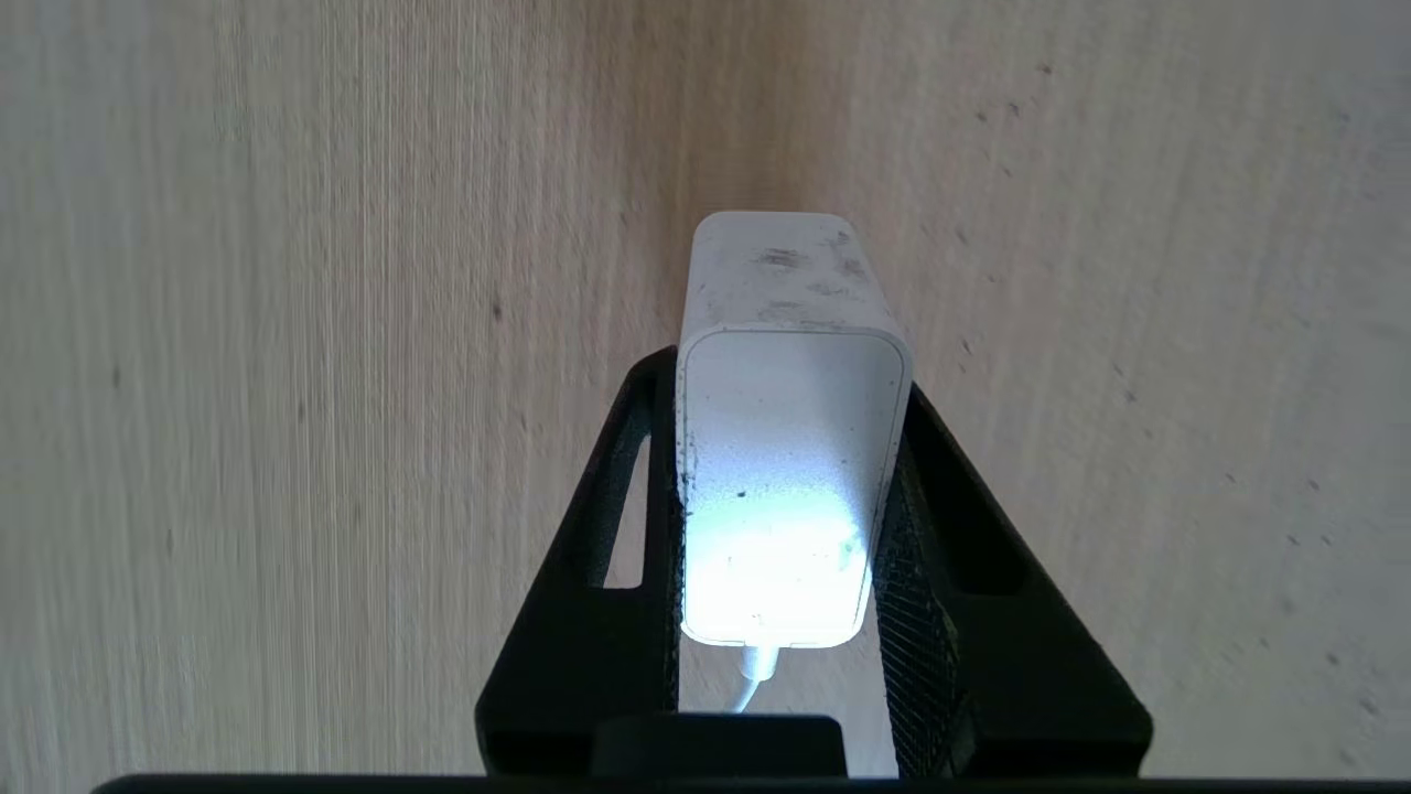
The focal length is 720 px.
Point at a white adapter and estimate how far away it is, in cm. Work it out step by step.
Position in the image: (796, 354)
Endpoints: (677, 445), (895, 452)
Apparent span = √((895 - 677)² + (452 - 445)²) = 218 px
Physical span ≈ 2.9 cm
Depth = focal length · physical span / apparent span = 720 · 2.9 / 218 = 9.6 cm
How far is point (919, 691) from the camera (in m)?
0.084
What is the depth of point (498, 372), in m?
0.177
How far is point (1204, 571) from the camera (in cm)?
18.3
